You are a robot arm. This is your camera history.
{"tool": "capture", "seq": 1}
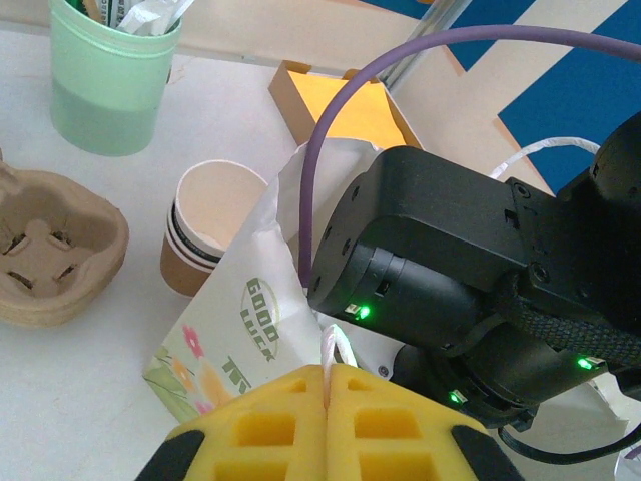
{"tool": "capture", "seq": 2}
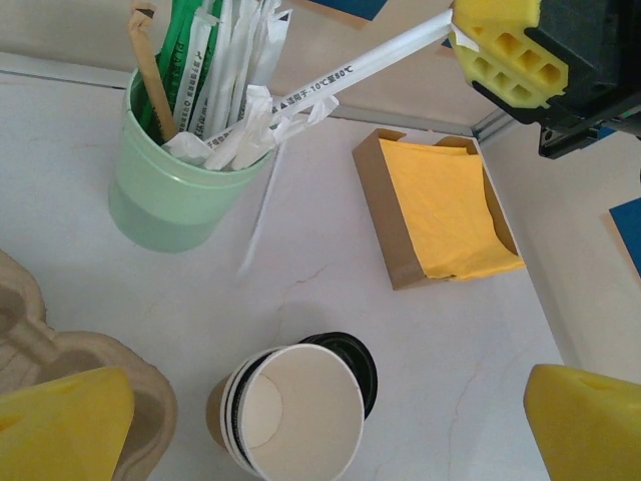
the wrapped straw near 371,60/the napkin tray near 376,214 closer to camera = The wrapped straw
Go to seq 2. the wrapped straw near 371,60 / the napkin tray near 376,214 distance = 0.328 metres
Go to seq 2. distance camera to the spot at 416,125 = 0.697 metres
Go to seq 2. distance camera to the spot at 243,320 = 0.391 metres
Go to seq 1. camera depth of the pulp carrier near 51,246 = 0.323 metres
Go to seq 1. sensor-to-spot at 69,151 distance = 0.414 metres
